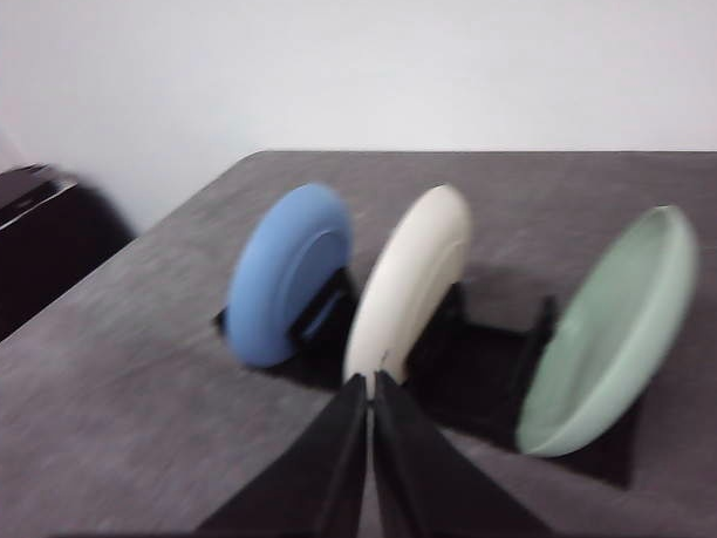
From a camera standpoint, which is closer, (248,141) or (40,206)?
(248,141)

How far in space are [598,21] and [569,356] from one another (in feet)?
1.379

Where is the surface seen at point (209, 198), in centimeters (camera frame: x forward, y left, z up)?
(103.2, 28.9, 13.6)

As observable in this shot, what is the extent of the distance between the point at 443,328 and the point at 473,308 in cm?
6.6

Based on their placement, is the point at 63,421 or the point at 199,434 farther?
the point at 63,421

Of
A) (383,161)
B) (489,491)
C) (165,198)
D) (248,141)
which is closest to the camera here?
(489,491)

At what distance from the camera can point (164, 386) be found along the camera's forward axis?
0.630 m

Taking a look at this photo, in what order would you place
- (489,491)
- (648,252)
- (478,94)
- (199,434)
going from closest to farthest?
(489,491), (648,252), (199,434), (478,94)

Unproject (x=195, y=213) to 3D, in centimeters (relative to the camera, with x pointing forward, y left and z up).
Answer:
(99.5, 30.5, 10.3)

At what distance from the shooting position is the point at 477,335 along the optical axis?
532 millimetres

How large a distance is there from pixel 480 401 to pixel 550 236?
0.248m

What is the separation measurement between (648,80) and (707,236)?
8.58 inches

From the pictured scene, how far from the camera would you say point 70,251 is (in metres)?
1.692

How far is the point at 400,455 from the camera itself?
7.9 centimetres

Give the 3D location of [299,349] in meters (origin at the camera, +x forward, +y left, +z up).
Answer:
(0.530, 0.059, -0.081)

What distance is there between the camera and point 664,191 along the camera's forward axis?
0.620m

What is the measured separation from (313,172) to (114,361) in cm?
46.9

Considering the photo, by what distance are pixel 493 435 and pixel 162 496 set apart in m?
0.311

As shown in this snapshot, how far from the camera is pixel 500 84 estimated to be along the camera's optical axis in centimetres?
74.8

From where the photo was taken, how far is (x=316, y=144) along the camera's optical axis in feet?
3.413

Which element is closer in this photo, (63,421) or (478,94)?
(63,421)

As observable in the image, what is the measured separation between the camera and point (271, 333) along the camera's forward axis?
1.626 feet

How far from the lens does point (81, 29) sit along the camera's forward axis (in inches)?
47.22
